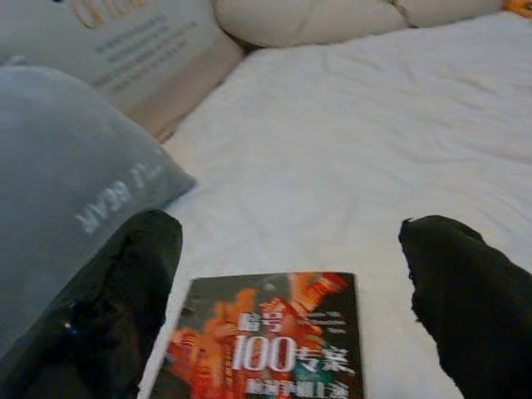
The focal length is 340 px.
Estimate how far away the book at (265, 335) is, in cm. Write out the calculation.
Physical size ≈ 14.5 cm
Edge pixels: (172, 335), (358, 335)
Size in pixels = 358 - 172 = 186 px
Distance from the camera = focal length · physical size / size in pixels = 340 · 14.5 / 186 = 26.5 cm
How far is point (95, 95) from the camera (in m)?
0.399
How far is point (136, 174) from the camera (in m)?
0.376
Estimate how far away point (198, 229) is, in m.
0.406
